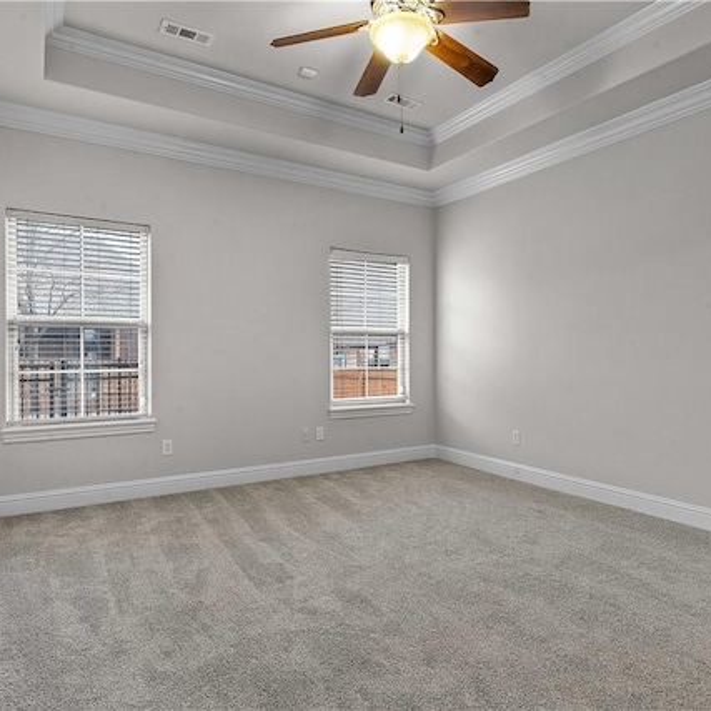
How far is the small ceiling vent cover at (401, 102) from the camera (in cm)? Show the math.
Endpoints: (388, 94), (418, 108)
Actual size ≈ 26.1 cm
Size in pixels = √((418 - 388)² + (108 - 94)²) = 33 px
Focal length ≈ 570 px
Depth = focal length · actual size / size in pixels = 570 · 26.1 / 33 = 450.8 cm
